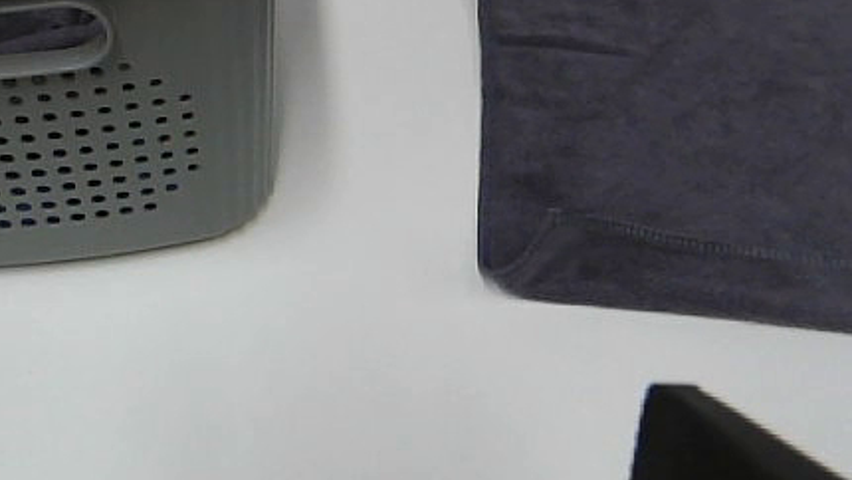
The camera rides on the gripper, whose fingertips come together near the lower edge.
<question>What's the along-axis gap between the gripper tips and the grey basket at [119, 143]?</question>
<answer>I'd say 26.6 cm.</answer>
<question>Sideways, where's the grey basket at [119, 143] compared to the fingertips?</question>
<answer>Something like 6.0 cm left.</answer>
